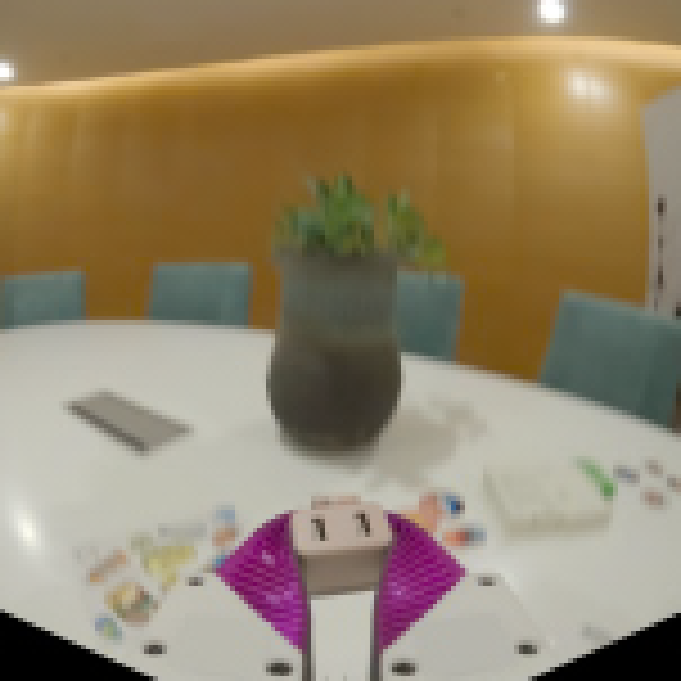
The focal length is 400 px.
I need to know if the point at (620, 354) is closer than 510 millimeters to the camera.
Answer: no
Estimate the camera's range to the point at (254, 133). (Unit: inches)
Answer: 108.1 inches
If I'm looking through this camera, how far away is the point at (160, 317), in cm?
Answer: 166.3 centimeters
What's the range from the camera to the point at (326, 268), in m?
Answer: 0.480 meters
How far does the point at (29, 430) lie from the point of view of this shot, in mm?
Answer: 514 millimeters
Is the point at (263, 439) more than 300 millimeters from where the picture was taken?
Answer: yes
